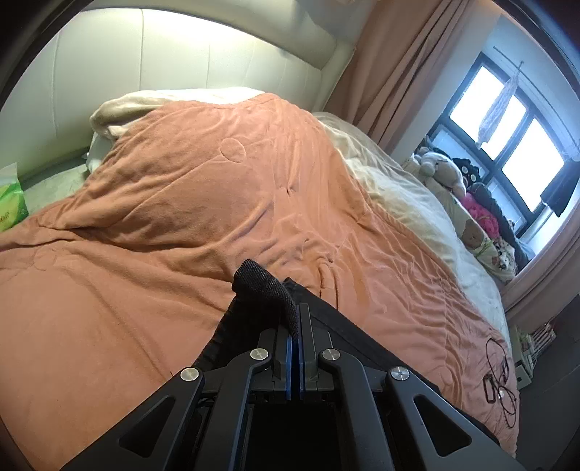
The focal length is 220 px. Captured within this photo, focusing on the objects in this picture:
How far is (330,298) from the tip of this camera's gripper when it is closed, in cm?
25.7

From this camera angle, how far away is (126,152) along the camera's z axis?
9.90 inches

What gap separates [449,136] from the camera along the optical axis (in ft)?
4.992

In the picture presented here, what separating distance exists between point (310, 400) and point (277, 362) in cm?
2.0

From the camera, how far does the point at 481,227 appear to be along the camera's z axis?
1111 mm

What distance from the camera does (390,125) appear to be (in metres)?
1.060

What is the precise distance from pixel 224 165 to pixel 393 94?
1177 millimetres

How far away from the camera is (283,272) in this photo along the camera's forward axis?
37.2 centimetres

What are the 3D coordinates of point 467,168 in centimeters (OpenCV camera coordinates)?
(151.9, -71.1, 139.0)

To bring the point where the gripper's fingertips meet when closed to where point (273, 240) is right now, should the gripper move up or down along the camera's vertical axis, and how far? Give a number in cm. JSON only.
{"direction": "up", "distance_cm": 5.2}

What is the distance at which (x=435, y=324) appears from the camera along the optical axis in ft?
1.545

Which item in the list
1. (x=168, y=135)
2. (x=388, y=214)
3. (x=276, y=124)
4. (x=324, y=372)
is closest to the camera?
(x=324, y=372)

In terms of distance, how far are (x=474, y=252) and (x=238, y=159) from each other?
153.3 centimetres

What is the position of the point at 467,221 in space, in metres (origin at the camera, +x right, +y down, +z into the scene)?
(1.137, -0.186, 1.107)

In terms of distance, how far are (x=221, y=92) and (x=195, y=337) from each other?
0.562 m

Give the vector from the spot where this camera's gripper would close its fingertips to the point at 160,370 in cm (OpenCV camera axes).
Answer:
(-15.5, 10.7, 6.9)

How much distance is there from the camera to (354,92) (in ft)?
3.362

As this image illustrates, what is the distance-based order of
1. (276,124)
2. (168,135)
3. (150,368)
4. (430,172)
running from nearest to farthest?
(150,368) < (168,135) < (276,124) < (430,172)

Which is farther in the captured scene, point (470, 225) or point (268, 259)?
point (470, 225)

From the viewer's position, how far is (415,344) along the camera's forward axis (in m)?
0.390

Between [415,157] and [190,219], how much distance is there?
56.07 inches

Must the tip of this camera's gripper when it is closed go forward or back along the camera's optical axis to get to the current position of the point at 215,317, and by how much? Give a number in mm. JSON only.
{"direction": "forward", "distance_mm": 154}

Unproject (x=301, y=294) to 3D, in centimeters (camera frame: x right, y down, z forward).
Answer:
(1.5, 7.2, 35.4)

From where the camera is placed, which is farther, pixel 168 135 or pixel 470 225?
pixel 470 225

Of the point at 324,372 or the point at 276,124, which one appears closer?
the point at 324,372

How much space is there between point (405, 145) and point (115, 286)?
147.3cm

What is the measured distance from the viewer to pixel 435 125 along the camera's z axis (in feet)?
5.094
